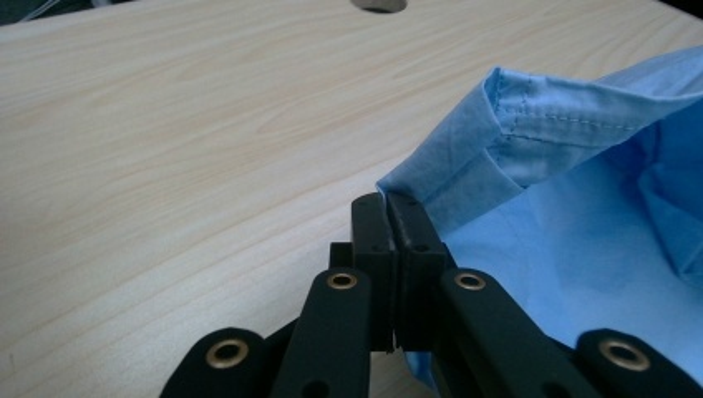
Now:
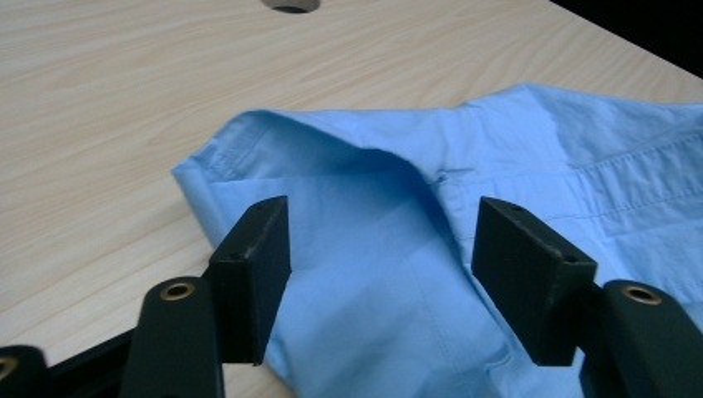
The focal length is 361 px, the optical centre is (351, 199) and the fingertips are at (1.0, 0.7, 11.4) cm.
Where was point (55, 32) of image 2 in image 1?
[176, 32]
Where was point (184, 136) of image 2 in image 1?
[290, 126]
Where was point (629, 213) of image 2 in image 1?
out of view
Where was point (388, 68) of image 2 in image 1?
[478, 67]
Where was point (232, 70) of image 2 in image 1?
[329, 66]
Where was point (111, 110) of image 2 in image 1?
[226, 100]
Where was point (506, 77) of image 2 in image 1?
[602, 74]
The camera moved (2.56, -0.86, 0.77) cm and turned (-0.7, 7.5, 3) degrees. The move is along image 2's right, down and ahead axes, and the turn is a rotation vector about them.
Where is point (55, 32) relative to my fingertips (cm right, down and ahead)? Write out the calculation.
Match in image 1: (176, 32)
Lens distortion: small
With the camera's turn undone = (176, 32) rotated by (0.7, -7.5, -3) degrees = (102, 25)
Disparity in x = 102 - 55 = 47 px
Pixels from centre = 102 - 351 = -249 px
Depth = (focal length · move right - pixels from centre · move ahead) / disparity = (361 · 2.56 - (-249) · 0.77) / 47 = (924.16 - (-191.73)) / 47 = 1115.89 / 47 = 23.7 cm
Right of the camera ≈ -19.6 cm
Down from the camera ≈ -11.1 cm
Offset = (right, down, depth) - fingertips = (-19.6, -11.1, 23.7) - (1.0, 0.7, 11.4) = (-20.6, -11.8, 12.3) cm
Between the fingers? no
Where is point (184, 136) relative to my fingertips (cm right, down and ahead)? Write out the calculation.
Match in image 1: (290, 126)
Lens distortion: small
With the camera's turn undone = (290, 126) rotated by (0.7, -7.5, -3) degrees = (236, 124)
Disparity in x = 236 - 184 = 52 px
Pixels from centre = 236 - 351 = -115 px
Depth = (focal length · move right - pixels from centre · move ahead) / disparity = (361 · 2.56 - (-115) · 0.77) / 52 = (924.16 - (-88.55)) / 52 = 1012.71 / 52 = 19.5 cm
Right of the camera = (x - centre x) · depth / focal length = (184 - 351) · 19.5 / 361 = -9.0 cm
Down from the camera = (y - centre y) · depth / focal length = (136 - 199) · 19.5 / 361 = -3.4 cm
Offset = (right, down, depth) - fingertips = (-9.0, -3.4, 19.5) - (1.0, 0.7, 11.4) = (-10.0, -4.1, 8.1) cm
Between the fingers? no
